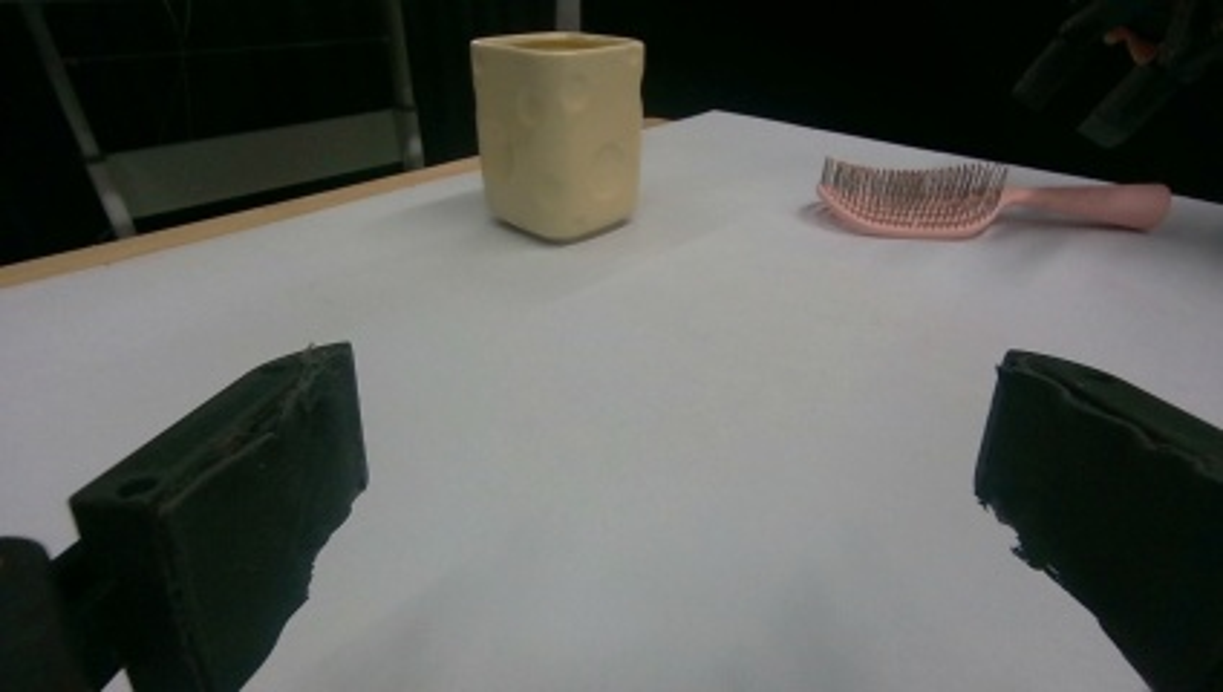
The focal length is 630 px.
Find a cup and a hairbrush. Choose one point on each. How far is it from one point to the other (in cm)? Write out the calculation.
Cup: at (555, 79), depth ≈ 33.0 cm
Hairbrush: at (935, 203), depth ≈ 41.3 cm
Offset in the image plane ≈ 24.9 cm
Depth offset = 41.3 - 33.0 = 8.3 cm
Distance = √(offset in the image plane² + depth offset²) = √(24.9² + 8.3²) = 26.2 cm
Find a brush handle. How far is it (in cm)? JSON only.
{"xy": [1114, 206], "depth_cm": 41.6}
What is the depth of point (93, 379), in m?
0.262
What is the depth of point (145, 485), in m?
0.058
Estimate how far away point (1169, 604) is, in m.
0.063
